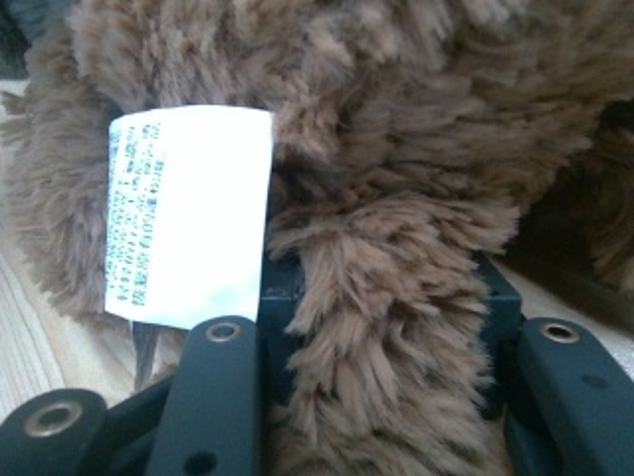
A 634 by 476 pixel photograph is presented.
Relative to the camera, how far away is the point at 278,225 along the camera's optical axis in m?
0.088

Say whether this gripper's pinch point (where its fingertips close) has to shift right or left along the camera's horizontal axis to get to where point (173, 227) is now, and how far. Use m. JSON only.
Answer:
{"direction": "left", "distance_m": 0.046}

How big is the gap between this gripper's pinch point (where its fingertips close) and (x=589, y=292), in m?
0.066

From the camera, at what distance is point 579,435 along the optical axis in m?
0.052

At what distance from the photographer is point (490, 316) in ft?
0.247

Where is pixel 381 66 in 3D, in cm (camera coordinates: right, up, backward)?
(1.3, 3.5, -8.8)

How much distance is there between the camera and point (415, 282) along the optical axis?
74 millimetres

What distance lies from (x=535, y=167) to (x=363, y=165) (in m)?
0.038

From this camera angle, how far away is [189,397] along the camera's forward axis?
6.0 cm

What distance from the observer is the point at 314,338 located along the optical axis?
2.96 inches

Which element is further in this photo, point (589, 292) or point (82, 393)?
point (589, 292)

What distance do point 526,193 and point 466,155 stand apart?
16 mm

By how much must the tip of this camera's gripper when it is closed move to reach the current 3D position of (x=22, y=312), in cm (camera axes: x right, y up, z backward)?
(-14.4, -2.5, -8.2)

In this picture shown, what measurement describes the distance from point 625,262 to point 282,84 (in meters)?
0.100

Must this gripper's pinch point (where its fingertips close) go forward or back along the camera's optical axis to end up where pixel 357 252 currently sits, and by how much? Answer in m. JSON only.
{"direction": "back", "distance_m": 0.035}

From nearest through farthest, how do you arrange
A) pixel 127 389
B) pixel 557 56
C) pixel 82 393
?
pixel 82 393 < pixel 557 56 < pixel 127 389

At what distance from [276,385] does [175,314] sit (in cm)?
2.6

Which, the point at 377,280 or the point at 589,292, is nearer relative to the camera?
the point at 377,280

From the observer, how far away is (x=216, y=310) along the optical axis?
0.084m

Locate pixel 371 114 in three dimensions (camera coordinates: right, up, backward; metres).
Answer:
(0.012, 0.027, -0.094)

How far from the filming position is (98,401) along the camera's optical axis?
6.2 centimetres

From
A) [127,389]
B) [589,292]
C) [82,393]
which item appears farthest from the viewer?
[127,389]

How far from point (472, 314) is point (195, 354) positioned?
0.048 m

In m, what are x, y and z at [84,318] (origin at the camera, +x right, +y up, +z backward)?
(-0.085, -0.029, -0.158)

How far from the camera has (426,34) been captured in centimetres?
8.3

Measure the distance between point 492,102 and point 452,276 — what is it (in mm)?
42

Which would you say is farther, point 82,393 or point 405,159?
point 405,159
